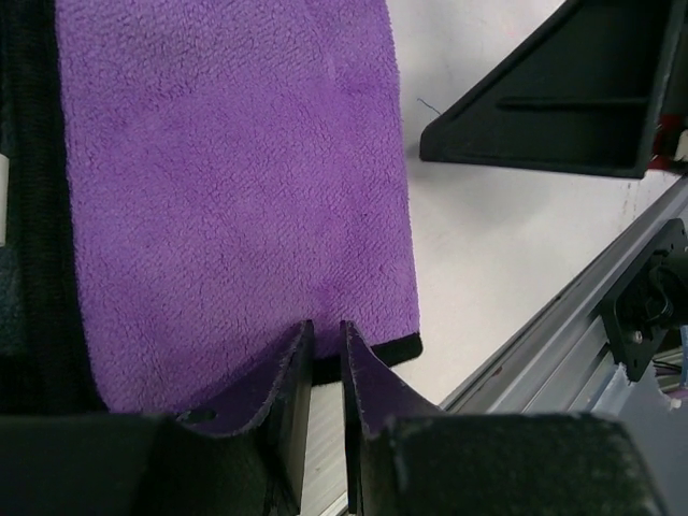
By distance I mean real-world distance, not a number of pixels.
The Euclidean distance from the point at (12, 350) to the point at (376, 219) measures 5 inches.
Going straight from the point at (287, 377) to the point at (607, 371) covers 12 inches.
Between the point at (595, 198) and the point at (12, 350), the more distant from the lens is the point at (595, 198).
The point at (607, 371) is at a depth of 12 inches.
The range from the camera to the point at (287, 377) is 4 inches.
